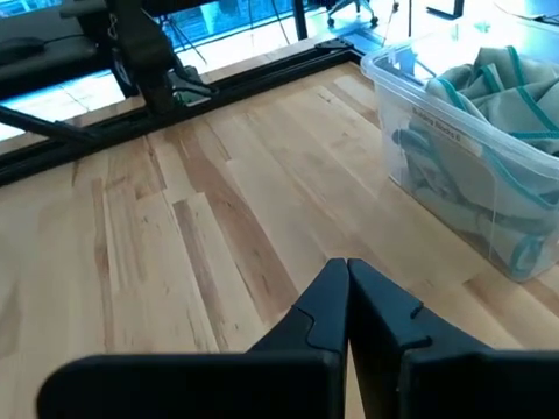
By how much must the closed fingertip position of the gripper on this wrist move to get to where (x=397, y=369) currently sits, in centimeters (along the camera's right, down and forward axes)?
(-0.1, 0.8, -4.7)

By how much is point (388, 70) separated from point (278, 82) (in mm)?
362

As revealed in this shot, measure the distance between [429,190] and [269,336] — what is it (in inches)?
14.72

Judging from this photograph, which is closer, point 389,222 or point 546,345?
point 546,345

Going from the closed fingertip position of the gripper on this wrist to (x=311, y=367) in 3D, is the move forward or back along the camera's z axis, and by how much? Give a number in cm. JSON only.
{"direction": "back", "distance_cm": 7.3}

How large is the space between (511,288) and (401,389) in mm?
332

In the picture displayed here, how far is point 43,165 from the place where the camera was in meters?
0.657

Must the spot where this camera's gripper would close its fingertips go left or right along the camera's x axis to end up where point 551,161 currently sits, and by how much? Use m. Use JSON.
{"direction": "right", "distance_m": 0.151}

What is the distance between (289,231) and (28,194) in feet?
1.424

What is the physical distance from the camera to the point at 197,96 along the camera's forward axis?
70.0 cm

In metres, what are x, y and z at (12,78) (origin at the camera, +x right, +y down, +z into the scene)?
(-0.591, -0.292, 0.896)

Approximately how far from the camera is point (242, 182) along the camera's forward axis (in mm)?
527

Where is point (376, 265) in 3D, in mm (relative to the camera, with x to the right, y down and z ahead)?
(100, 57, 376)

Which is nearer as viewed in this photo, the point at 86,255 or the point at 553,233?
the point at 553,233

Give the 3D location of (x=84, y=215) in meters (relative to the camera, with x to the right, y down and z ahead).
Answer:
(-0.265, 0.009, 0.543)

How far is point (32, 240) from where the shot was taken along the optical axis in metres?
0.527

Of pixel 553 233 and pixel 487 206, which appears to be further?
pixel 487 206

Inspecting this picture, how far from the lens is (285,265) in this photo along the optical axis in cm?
40.2

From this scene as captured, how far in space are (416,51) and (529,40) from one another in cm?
11.5

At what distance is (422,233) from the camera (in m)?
0.395

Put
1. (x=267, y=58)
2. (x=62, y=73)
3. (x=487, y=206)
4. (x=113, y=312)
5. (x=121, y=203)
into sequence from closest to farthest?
(x=487, y=206), (x=113, y=312), (x=121, y=203), (x=267, y=58), (x=62, y=73)

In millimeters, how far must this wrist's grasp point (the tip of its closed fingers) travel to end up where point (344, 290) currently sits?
26

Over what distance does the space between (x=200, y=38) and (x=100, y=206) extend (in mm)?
3230

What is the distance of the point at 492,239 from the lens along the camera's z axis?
332mm

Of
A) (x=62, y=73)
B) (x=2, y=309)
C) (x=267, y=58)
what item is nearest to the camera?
(x=2, y=309)

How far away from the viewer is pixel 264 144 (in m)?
0.584

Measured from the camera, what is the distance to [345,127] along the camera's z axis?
1.885ft
